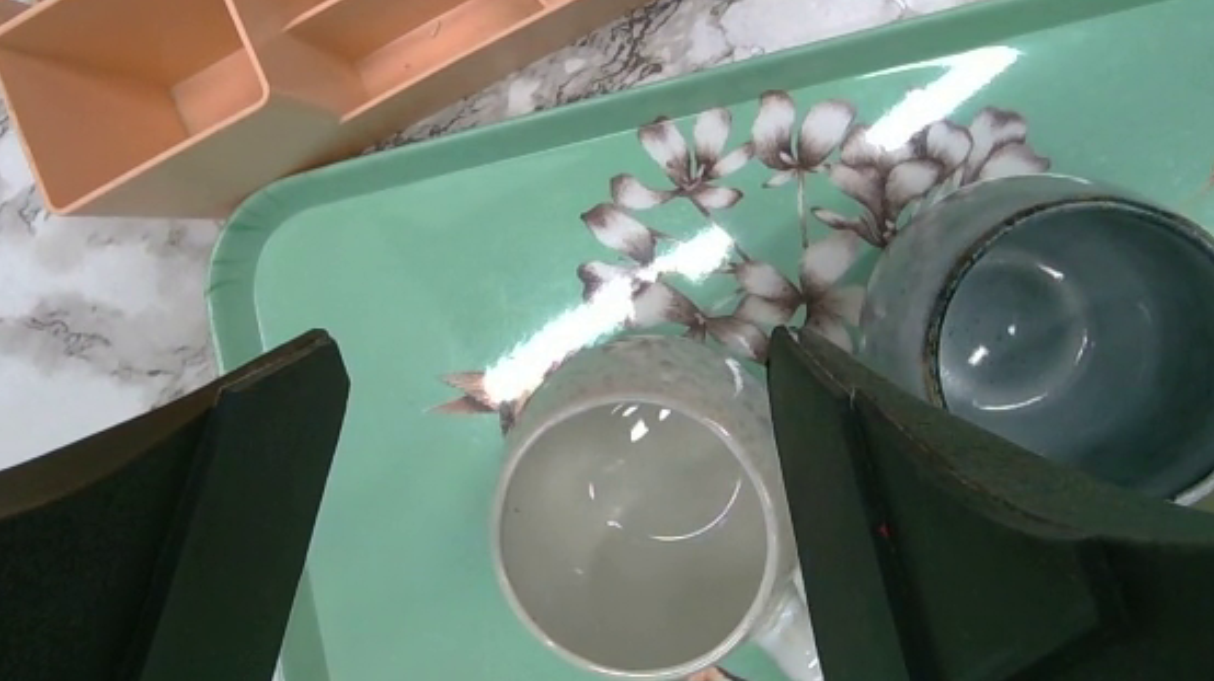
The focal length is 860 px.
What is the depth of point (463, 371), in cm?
32.7
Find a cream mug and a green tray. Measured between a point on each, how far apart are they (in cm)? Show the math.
Cream mug: at (643, 546), depth ≈ 30.3 cm
Green tray: at (448, 257), depth ≈ 32.9 cm
Gap in the image plane ≈ 12.5 cm
Depth gap = 32.9 − 30.3 = 2.6 cm
Distance = √(gap in the image plane² + depth gap²) = √(12.5² + 2.6²) = 12.8 cm
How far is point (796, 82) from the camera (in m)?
0.303
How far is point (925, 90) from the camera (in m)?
0.296
